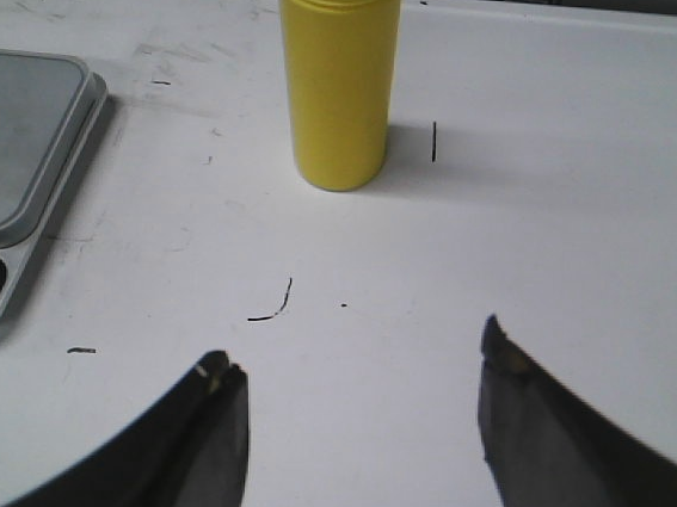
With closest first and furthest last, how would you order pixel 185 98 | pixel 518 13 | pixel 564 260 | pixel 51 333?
pixel 51 333
pixel 564 260
pixel 185 98
pixel 518 13

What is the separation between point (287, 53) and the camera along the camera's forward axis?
30.6cm

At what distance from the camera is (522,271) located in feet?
1.191

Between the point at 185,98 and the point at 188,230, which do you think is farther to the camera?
the point at 185,98

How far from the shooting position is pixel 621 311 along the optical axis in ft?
1.144

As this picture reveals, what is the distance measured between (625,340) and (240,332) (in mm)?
221

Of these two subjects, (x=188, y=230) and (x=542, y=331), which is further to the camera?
(x=188, y=230)

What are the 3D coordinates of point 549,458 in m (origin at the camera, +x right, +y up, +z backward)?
(0.028, -0.027, -0.080)

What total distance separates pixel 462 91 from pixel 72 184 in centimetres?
28.6

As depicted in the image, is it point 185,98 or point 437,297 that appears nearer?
point 437,297

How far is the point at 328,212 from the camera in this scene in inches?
15.12

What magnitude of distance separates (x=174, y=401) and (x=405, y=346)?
0.839 ft

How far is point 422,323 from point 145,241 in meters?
0.179

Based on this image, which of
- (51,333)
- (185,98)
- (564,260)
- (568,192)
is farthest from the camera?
(185,98)

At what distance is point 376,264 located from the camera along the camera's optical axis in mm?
365

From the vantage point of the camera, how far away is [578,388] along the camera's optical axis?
325mm

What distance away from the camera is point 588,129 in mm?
424

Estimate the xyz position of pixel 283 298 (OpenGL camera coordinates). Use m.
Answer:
(-0.033, -0.027, -0.352)

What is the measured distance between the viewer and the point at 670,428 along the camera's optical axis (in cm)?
31.4

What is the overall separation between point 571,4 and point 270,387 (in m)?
0.416

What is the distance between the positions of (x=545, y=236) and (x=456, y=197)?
0.202 ft

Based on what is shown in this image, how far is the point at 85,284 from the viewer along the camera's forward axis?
1.164ft

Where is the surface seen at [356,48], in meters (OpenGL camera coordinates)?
(0.009, 0.101, -0.286)
